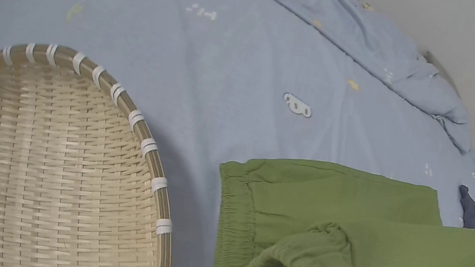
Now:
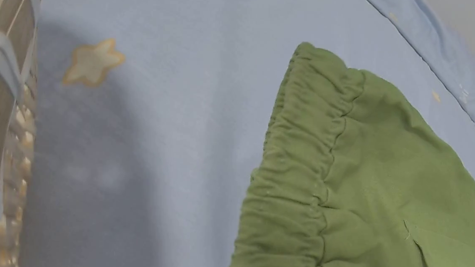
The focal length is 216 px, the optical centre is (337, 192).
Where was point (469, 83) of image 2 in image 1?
[393, 66]
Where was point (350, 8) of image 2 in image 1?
[276, 30]
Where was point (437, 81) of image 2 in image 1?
[360, 70]
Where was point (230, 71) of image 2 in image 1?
[199, 113]
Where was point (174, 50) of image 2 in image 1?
[166, 108]
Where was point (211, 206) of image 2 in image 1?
[203, 184]
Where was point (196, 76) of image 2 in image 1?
[182, 121]
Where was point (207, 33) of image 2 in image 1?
[181, 91]
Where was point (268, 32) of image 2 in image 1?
[216, 79]
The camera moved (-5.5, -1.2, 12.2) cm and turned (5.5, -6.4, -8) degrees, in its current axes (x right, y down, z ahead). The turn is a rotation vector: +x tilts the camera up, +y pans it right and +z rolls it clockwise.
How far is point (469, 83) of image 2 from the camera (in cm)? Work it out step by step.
In image 1: (393, 66)
Lens distortion: too large to triangulate
Estimated depth ≈ 45.0 cm
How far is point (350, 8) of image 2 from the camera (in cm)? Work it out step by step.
In image 1: (276, 30)
Lens distortion: too large to triangulate
Estimated depth ≈ 26.0 cm
